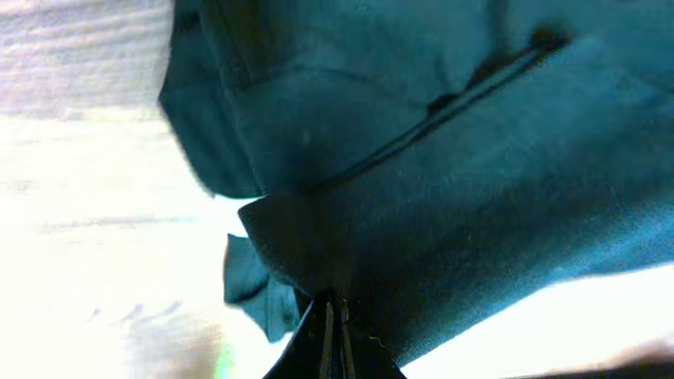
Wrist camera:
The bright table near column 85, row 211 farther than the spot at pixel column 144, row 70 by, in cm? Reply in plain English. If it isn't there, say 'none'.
The bright table near column 85, row 211 sits 4.5 cm further back.
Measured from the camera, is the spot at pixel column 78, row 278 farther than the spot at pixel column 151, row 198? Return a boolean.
true
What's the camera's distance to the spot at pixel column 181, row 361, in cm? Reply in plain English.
That's 33.0 cm.
